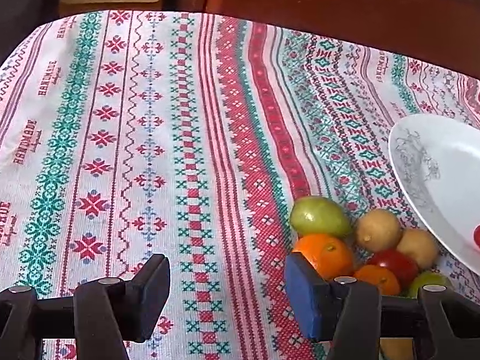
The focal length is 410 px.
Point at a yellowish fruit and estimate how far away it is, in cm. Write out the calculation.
Location: (379, 230)
Opposite edges: (378, 209), (378, 251)
Span in pixels = 251 - 209 = 42 px
Actual span ~ 2.5 cm
Distance = focal length * actual span / span in pixels = 410 * 2.5 / 42 = 24.4 cm
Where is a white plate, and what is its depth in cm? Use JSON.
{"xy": [457, 178], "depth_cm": 31.1}
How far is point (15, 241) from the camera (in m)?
0.185
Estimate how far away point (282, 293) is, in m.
0.199
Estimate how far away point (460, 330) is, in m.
0.077
